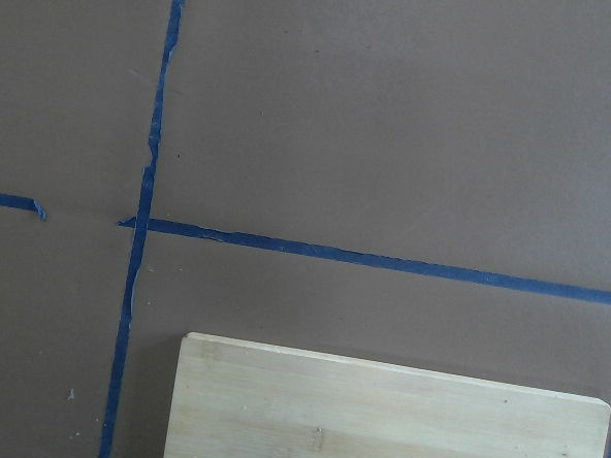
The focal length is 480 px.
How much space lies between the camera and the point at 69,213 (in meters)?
0.382

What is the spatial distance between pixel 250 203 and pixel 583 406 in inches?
11.85

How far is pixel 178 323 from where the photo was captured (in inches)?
15.07

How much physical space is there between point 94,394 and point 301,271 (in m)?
0.196

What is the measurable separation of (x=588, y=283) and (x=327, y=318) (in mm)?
208

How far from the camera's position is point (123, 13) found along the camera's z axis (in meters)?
0.379

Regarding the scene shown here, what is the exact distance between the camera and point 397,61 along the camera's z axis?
0.378 meters

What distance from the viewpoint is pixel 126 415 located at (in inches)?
15.13

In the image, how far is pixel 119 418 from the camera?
384 mm

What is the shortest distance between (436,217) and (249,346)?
0.178m

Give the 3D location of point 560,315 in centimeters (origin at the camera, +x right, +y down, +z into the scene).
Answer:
(20.2, 6.8, 38.0)

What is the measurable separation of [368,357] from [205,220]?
0.170 m

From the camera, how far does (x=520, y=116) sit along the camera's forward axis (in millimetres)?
377

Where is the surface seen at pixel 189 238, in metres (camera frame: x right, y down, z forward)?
(-0.093, 0.008, 0.382)

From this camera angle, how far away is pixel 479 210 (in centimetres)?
37.9

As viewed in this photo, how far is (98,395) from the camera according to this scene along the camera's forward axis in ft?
1.261

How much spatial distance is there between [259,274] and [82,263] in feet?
0.472

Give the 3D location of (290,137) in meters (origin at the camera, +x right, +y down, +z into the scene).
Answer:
(-0.012, -0.073, 0.380)
